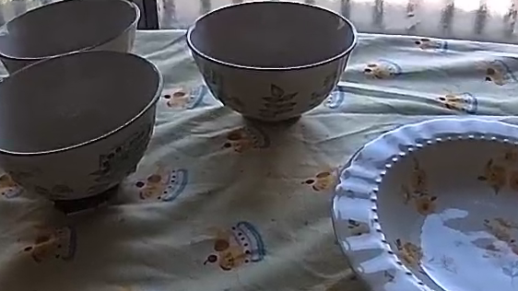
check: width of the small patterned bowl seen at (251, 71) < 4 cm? no
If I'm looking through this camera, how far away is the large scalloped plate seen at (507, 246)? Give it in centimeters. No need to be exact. Approximately 33 cm.
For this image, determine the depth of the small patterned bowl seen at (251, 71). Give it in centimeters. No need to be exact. Its depth is about 37 cm.
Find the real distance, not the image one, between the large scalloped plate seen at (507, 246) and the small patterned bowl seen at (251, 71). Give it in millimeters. I get 200 mm.
